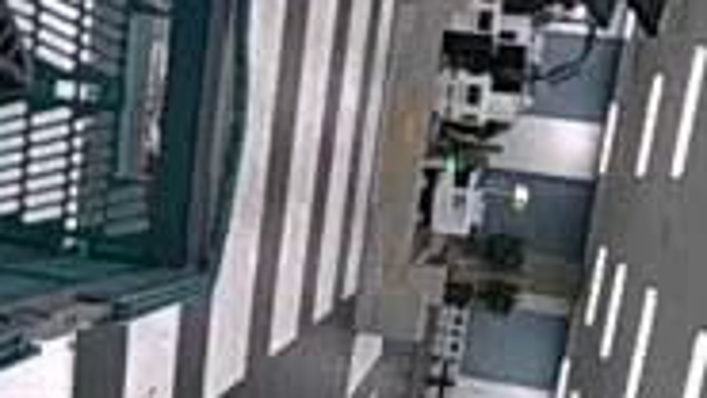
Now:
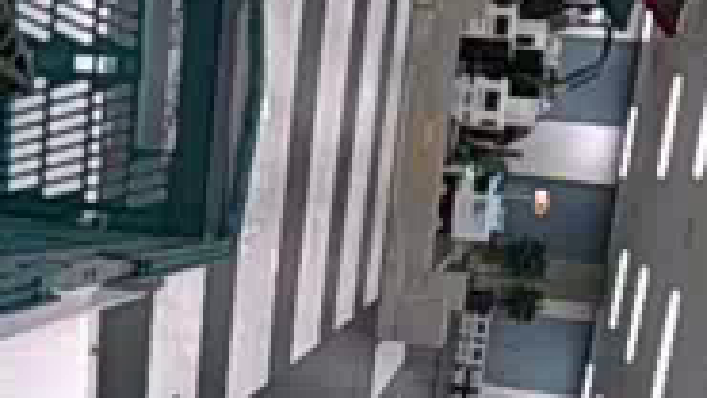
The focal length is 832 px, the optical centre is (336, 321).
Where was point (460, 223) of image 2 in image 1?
[440, 217]
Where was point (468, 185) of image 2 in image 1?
[448, 178]
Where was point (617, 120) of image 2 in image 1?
[597, 116]
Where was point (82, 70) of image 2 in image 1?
[63, 97]
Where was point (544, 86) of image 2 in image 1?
[525, 81]
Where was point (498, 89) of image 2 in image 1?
[480, 84]
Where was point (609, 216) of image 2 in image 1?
[587, 212]
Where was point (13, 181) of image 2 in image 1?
out of view
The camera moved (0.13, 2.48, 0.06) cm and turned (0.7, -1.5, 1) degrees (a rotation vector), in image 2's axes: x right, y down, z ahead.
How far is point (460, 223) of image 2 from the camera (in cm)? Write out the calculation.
Match in image 1: (440, 217)
Lens distortion: small
With the camera's turn undone = (440, 217) rotated by (-0.7, 1.5, -1) degrees = (460, 225)
Disparity in y = 225 - 223 = 2 px, too small to triangulate
Depth ≈ 910.8 cm
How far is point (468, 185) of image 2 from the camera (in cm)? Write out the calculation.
Match in image 1: (448, 178)
Lens distortion: small
With the camera's turn undone = (448, 178) rotated by (-0.7, 1.5, -1) degrees = (468, 186)
Disparity in y = 186 - 185 = 1 px, too small to triangulate
Depth ≈ 899.7 cm
